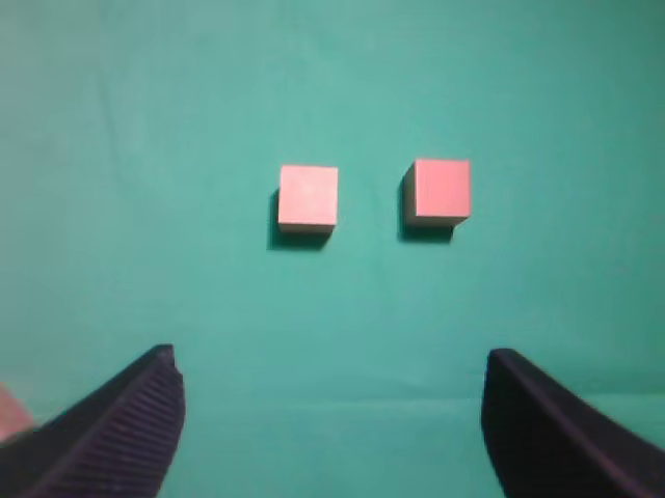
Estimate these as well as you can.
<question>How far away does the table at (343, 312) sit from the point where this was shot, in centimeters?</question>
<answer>28.7 centimeters</answer>
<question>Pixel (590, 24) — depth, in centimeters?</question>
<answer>33.2 centimeters</answer>
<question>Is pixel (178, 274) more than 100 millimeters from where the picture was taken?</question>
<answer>yes</answer>
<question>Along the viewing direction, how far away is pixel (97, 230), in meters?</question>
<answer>0.288 meters</answer>
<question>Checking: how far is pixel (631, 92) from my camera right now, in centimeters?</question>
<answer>32.5 centimeters</answer>
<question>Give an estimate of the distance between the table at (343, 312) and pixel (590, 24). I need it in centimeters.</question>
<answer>24.5 centimeters</answer>
